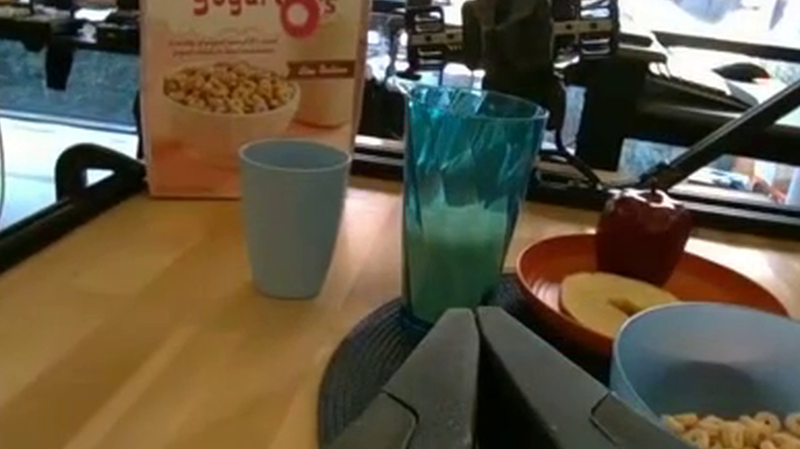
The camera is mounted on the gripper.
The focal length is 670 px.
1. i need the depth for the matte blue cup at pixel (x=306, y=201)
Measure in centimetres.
46.3 centimetres
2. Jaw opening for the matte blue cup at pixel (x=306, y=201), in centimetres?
6.7 centimetres
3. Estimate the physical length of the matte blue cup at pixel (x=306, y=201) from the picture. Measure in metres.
0.117 metres
